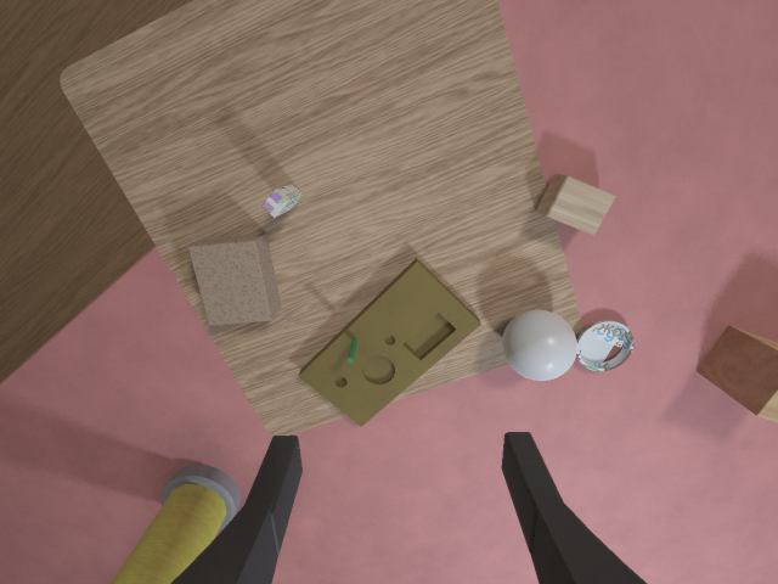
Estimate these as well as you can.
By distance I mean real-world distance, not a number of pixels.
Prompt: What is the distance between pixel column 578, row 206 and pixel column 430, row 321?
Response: 17 centimeters.

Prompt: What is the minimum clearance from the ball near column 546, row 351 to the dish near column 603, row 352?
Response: 2 centimeters.

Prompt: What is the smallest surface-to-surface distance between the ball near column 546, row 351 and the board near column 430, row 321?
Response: 2 centimeters.

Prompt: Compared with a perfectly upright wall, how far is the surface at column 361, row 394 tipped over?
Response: 90°.

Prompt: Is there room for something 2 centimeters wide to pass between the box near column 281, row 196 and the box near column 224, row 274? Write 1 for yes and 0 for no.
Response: 1

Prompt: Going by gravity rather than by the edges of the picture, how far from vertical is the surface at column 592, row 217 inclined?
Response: 90°.

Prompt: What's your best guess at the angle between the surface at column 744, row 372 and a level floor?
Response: 90°.

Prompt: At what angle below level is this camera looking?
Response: 71°.

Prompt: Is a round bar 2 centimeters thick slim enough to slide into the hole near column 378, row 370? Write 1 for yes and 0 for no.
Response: 1

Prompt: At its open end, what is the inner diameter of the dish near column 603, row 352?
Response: 5 centimeters.

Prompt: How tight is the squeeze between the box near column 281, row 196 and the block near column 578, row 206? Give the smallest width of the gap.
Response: 22 centimeters.

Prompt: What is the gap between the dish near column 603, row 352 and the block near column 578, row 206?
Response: 10 centimeters.

